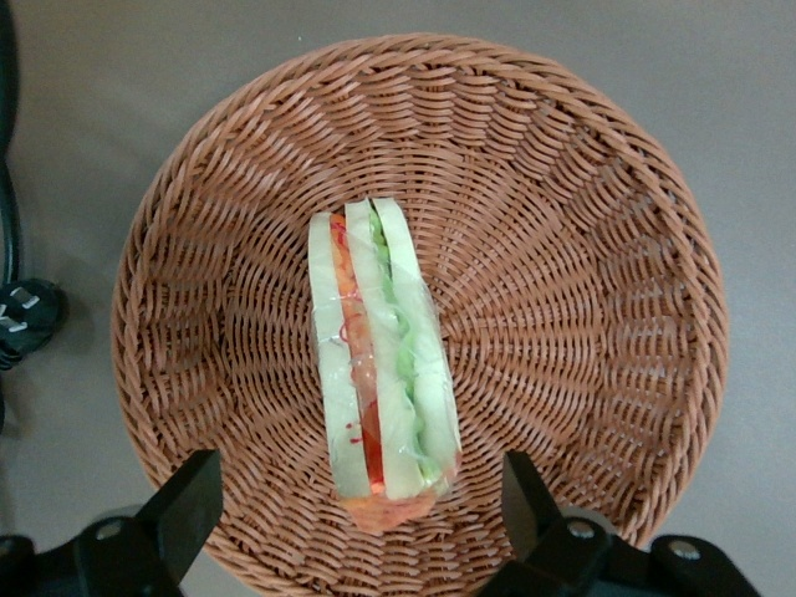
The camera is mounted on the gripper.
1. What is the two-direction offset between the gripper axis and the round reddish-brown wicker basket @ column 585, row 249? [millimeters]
It's 112 millimeters to the right and 65 millimeters up in the gripper's frame.
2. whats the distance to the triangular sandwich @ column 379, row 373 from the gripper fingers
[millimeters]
Distance is 32 millimeters.
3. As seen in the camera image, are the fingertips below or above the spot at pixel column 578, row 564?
In the camera image, the fingertips are above the spot at pixel column 578, row 564.
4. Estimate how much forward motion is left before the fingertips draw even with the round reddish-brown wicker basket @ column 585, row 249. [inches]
It's 4.3 inches.
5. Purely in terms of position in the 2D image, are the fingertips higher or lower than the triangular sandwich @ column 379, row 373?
The fingertips are lower in the 2D image.
